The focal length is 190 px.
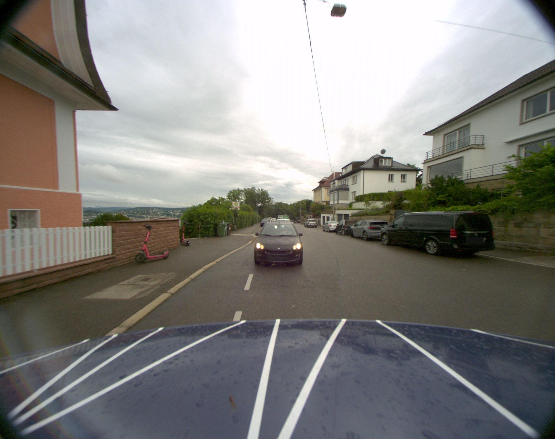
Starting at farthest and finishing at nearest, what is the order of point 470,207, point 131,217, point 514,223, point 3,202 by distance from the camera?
point 131,217
point 470,207
point 514,223
point 3,202

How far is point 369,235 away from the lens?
45.2 feet

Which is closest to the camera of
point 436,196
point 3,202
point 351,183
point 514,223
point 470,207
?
point 3,202

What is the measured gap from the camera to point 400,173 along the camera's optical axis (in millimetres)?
37385

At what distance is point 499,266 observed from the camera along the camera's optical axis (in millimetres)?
7055

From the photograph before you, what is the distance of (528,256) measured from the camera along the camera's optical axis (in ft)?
27.0

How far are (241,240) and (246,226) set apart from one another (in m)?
17.4

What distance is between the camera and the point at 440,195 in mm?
15297

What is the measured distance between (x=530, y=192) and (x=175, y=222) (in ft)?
52.9

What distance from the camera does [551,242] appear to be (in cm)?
792

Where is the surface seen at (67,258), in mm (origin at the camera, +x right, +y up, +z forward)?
(-4799, -839, 4429)

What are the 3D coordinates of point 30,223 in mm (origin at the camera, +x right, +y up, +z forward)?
(-6783, -54, 5337)

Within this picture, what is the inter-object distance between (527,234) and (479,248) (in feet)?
11.2

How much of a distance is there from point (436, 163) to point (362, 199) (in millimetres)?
12725

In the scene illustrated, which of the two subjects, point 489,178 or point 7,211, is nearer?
point 7,211

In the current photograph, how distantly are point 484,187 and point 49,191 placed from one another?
2255 cm

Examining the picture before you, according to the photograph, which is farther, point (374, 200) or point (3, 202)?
point (374, 200)

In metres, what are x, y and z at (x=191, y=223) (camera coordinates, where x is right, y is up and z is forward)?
(-6.49, -0.11, 14.56)

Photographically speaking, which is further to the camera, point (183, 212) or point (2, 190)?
point (183, 212)

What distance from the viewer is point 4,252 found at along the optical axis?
3.38m

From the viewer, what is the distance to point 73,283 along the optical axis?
4.51 metres

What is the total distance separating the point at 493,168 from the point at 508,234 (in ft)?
31.7

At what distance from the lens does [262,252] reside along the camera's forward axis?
6.45 m
